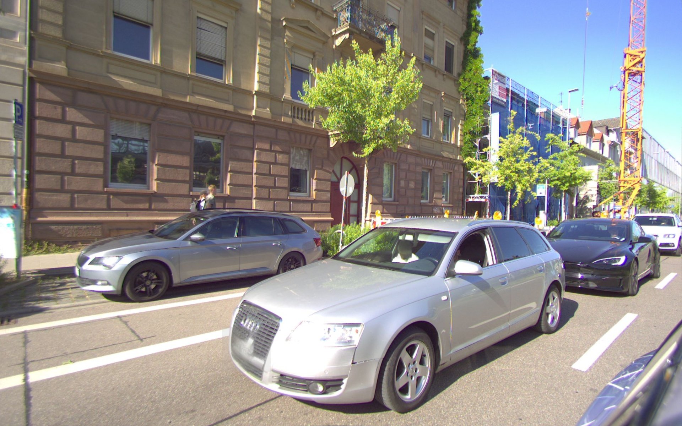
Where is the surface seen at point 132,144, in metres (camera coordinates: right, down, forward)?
(-5.97, -1.81, 10.33)

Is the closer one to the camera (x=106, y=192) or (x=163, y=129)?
(x=106, y=192)

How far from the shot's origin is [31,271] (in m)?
6.85

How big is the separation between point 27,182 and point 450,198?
19.6m

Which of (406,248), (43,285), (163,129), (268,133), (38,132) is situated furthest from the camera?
(268,133)

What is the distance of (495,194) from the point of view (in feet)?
71.5

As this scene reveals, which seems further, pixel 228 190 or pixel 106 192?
pixel 228 190

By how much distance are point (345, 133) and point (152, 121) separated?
5.76m

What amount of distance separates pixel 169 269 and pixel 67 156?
5.53 metres

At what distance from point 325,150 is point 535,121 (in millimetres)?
18975

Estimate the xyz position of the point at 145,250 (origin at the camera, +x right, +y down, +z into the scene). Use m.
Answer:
(-3.12, 0.65, 5.76)

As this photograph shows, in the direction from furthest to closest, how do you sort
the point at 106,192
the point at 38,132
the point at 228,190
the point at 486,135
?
the point at 486,135 > the point at 228,190 > the point at 106,192 > the point at 38,132

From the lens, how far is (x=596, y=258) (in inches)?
258

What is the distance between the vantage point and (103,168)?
9680 mm

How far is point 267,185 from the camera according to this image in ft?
42.6

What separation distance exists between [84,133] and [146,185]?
200 centimetres

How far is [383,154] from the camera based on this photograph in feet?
56.0

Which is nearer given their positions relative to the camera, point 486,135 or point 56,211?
point 56,211

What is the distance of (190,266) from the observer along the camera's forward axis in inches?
245

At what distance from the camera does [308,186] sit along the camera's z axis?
47.7 ft

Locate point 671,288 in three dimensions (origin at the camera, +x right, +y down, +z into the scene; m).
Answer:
(6.83, 1.56, 7.18)

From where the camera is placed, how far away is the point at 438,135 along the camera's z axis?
20.4m

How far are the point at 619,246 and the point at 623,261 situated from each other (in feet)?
1.39
